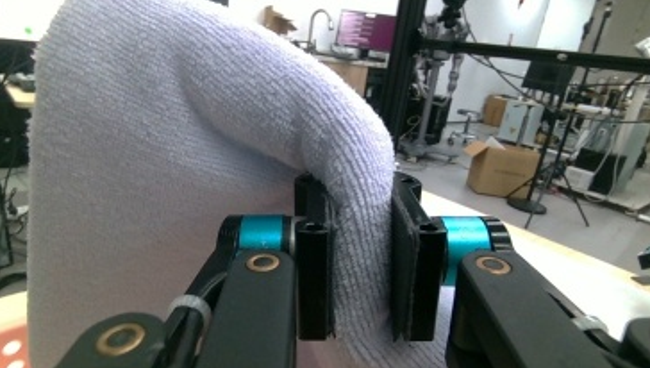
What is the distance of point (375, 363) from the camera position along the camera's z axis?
0.294 feet

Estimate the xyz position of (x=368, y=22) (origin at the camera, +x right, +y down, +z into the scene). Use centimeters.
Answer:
(42.5, -157.5, 377.8)

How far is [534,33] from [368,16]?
236.6 cm

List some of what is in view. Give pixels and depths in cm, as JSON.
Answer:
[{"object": "terry cloth", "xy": [170, 149], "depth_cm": 10.1}]

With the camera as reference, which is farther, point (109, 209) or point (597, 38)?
point (597, 38)

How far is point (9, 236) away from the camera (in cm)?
139.0

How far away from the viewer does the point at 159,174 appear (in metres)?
0.104

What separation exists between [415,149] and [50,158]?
390.0 centimetres

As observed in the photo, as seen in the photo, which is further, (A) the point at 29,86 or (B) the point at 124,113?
(A) the point at 29,86

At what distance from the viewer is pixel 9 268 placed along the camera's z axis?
139.5cm

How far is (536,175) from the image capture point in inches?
111.20

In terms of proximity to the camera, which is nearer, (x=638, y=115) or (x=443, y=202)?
(x=443, y=202)

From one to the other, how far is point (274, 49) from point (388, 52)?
3.984m

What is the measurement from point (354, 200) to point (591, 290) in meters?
0.635

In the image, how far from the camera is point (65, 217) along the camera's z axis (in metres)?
0.110

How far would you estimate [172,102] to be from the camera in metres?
0.098

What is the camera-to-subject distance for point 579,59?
1117mm

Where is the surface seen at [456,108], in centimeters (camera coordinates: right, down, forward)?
(161.7, -93.8, 481.3)
